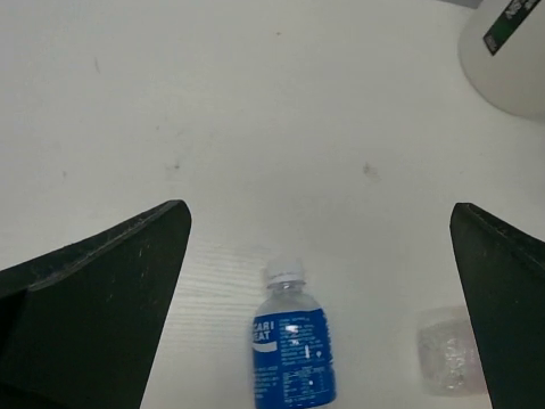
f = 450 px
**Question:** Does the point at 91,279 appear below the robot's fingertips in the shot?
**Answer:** Yes

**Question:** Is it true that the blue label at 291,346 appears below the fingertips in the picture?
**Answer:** Yes

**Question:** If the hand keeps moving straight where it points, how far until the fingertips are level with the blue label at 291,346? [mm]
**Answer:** 20 mm

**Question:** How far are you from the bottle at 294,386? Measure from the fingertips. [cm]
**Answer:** 22.4 cm

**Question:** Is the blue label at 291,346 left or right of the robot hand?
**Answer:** Left

